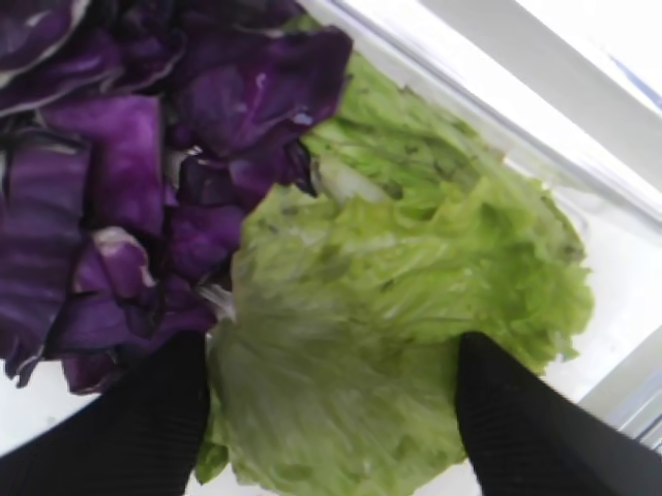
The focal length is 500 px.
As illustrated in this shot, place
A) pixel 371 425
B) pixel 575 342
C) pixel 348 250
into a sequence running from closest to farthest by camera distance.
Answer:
pixel 348 250
pixel 371 425
pixel 575 342

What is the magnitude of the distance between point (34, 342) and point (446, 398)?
10.6 centimetres

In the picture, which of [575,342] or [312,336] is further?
[575,342]

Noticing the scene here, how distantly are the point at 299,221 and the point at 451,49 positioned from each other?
2.40 inches

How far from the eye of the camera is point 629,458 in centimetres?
6.9

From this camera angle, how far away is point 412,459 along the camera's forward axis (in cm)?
12.5

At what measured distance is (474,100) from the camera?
127 mm

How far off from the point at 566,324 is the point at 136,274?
0.10 meters

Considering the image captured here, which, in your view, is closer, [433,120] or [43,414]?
[433,120]

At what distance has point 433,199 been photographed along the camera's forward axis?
95 millimetres

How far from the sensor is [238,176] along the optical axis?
4.65 inches

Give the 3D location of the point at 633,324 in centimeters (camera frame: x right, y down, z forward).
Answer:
(8.5, 2.6, 14.5)

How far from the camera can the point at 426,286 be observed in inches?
4.42

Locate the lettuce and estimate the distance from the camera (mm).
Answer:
(414, 301), 112 mm

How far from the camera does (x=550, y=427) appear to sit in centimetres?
7.8

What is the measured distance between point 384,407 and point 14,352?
9.8 centimetres

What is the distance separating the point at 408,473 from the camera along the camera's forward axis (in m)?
0.13

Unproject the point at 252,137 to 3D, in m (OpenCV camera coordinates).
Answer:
(-0.018, -0.021, 0.114)
